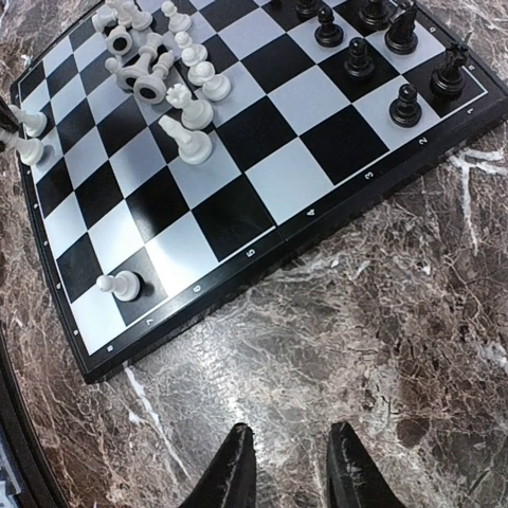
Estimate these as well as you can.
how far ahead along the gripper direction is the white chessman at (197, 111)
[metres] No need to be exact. It's 0.13 metres.
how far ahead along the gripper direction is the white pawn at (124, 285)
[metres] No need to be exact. It's 0.08 metres.
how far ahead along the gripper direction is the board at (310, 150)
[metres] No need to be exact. It's 0.11 metres.
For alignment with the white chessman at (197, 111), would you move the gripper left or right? Looks like left.
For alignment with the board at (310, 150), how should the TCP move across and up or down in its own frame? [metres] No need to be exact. The in-plane displacement from the gripper axis to the board at (310, 150) amounts to 0.01 metres right and 0.06 metres up.
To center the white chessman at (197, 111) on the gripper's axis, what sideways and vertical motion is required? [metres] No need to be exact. The alignment correction needed for the white chessman at (197, 111) in the gripper's frame is 0.05 metres left and 0.08 metres up.
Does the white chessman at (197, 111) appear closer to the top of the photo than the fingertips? Yes.
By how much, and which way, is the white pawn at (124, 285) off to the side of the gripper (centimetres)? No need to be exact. 8 centimetres left to line up with the white pawn at (124, 285).
